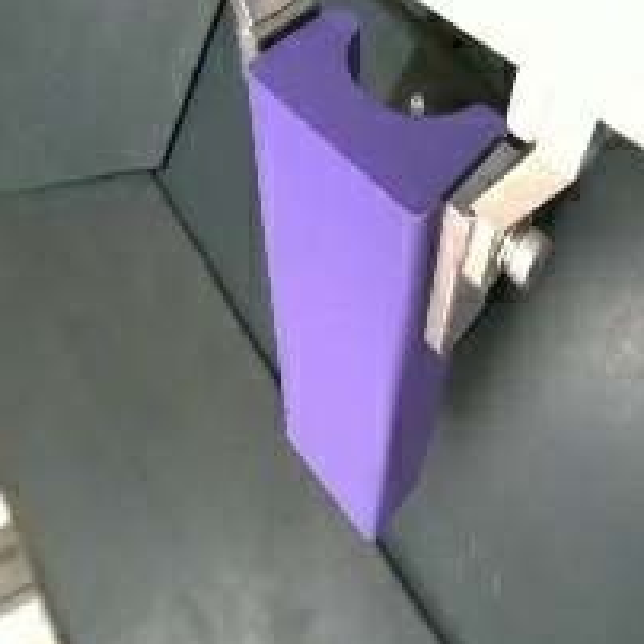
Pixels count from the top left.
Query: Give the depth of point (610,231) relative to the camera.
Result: 266 mm.
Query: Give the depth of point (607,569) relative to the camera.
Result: 278 mm.
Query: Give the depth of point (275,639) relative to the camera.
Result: 341 mm.
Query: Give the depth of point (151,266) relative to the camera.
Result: 449 mm.
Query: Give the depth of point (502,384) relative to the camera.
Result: 307 mm.
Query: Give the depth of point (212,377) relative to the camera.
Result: 409 mm.
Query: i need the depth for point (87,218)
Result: 470 mm.
